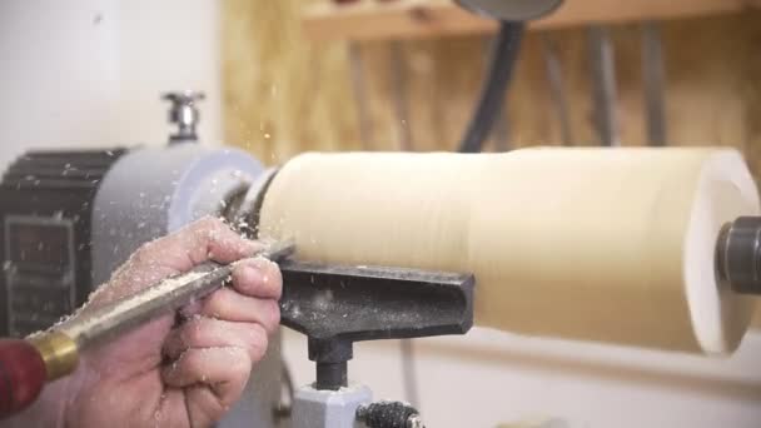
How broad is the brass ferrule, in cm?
2.2

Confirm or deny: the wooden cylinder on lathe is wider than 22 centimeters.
no

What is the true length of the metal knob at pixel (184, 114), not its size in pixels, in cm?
3.6

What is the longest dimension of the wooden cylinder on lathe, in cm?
25.2

